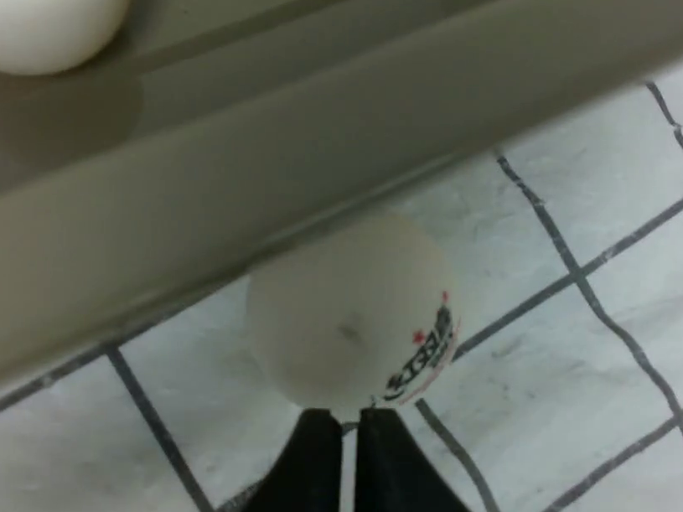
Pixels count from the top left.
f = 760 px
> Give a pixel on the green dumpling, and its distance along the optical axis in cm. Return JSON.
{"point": null, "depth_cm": null}
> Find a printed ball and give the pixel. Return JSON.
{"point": [353, 312]}
